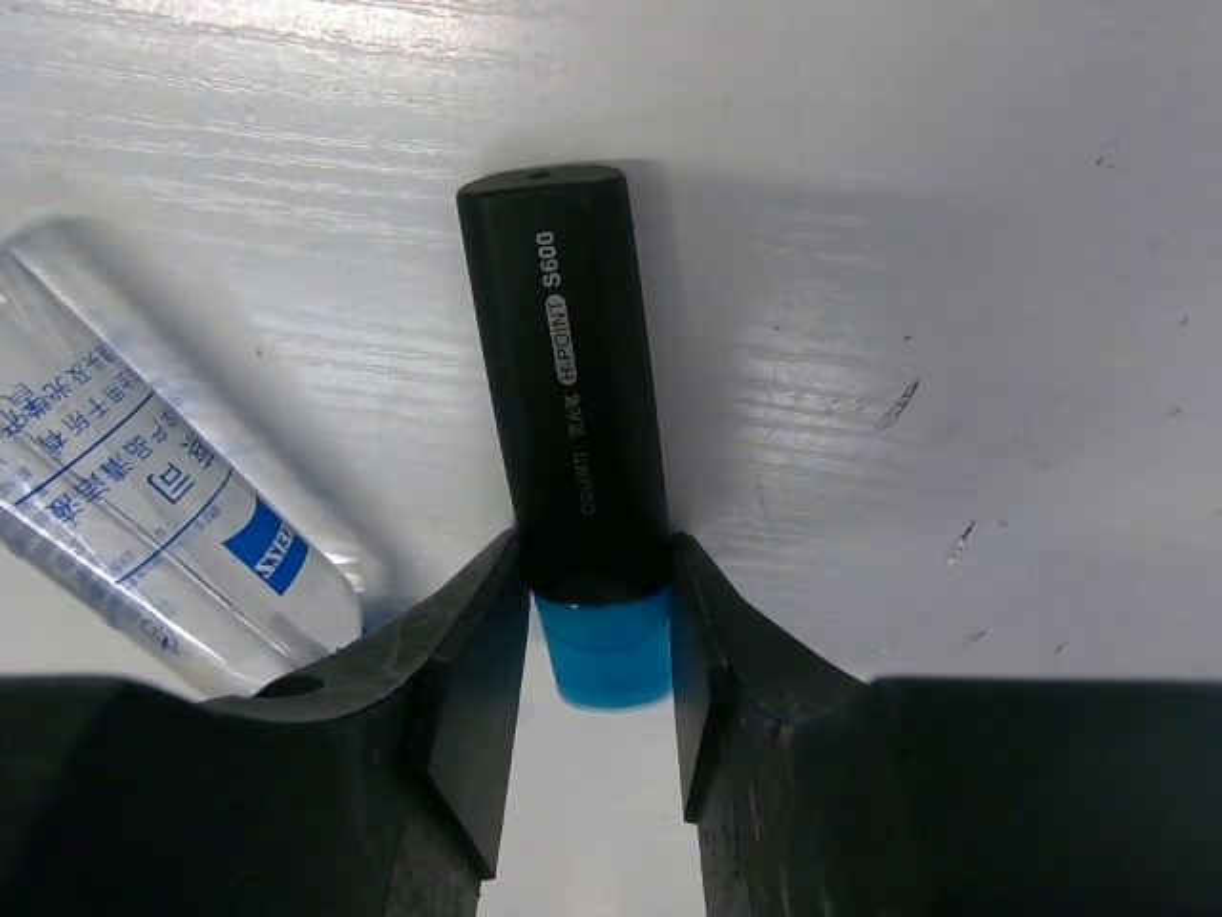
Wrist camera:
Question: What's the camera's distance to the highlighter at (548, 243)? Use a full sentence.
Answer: The distance from the camera to the highlighter at (548, 243) is 10 cm.

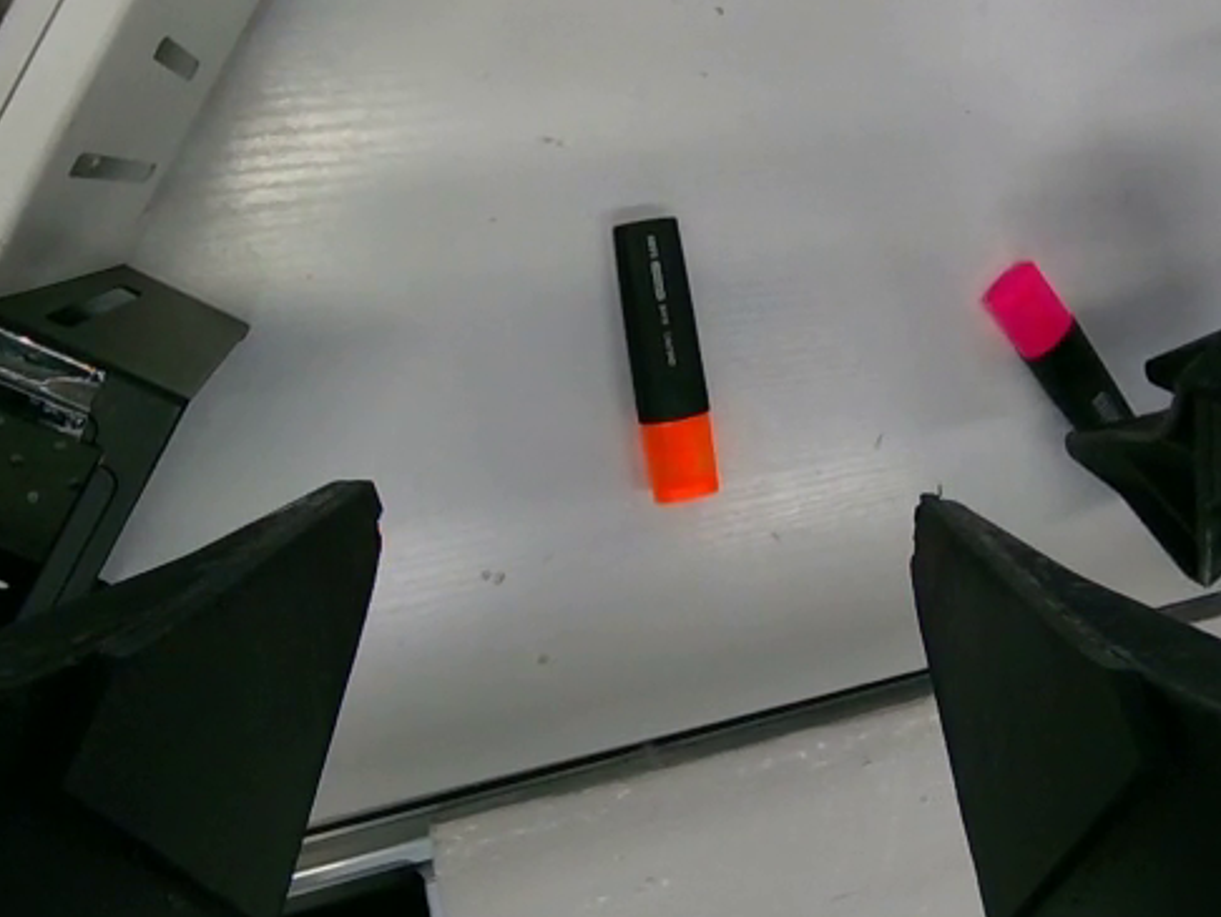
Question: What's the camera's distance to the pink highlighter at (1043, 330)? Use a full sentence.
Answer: The distance from the camera to the pink highlighter at (1043, 330) is 40 cm.

